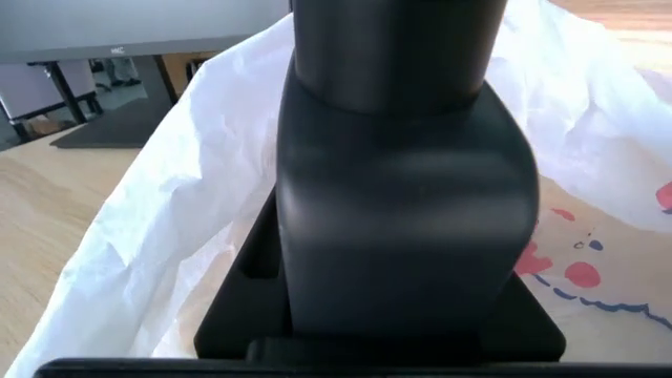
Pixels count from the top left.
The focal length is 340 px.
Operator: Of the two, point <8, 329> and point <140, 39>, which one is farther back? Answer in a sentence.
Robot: Point <140, 39> is deeper.
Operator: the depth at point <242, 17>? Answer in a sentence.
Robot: That's 0.382 meters.
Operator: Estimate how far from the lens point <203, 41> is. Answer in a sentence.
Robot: I'd say 0.405 meters.
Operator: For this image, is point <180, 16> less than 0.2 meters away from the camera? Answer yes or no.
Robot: No.
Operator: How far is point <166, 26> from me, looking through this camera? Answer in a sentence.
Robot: I'd say 0.417 meters.
